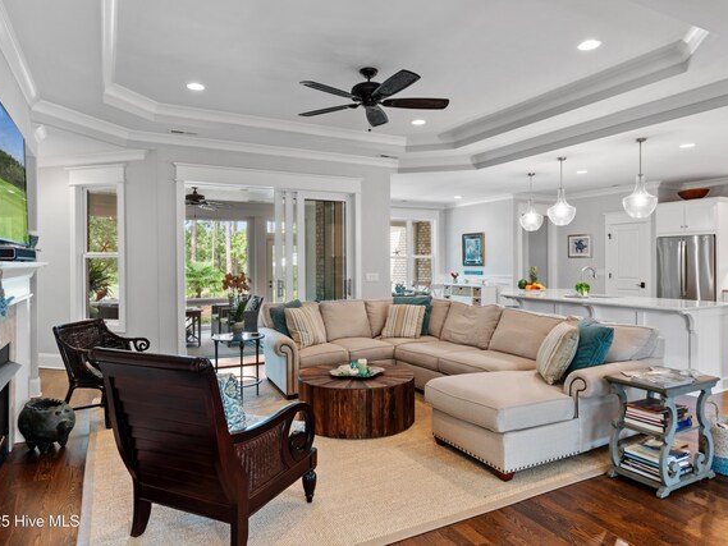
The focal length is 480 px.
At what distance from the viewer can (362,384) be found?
3551 mm

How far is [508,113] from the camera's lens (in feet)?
16.7

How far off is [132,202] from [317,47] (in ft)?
10.6

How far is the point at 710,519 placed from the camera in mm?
2368

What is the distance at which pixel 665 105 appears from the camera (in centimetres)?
434

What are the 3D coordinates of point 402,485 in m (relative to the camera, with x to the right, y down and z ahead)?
(0.22, 1.22, 2.77)

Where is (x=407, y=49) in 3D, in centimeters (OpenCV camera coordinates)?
(32, -166, 357)

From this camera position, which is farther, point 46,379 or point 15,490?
point 46,379

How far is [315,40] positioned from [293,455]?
277 centimetres

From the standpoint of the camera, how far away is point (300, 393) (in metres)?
3.76

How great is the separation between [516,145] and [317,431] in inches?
170

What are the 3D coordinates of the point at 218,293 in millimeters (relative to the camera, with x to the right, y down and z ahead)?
(-3101, 436, 10338)

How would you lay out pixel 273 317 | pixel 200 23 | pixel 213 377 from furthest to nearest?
1. pixel 273 317
2. pixel 200 23
3. pixel 213 377

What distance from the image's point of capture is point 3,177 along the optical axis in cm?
290

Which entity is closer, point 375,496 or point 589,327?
point 375,496

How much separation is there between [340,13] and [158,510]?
3.08m

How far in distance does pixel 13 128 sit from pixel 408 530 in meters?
3.43

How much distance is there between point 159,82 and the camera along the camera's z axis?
166 inches

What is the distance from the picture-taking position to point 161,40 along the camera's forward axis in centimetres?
346

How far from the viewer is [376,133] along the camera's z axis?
5.87 metres

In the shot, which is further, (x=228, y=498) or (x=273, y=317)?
(x=273, y=317)

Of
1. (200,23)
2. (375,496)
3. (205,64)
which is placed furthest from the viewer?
(205,64)

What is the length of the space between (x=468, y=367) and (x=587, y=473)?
128cm
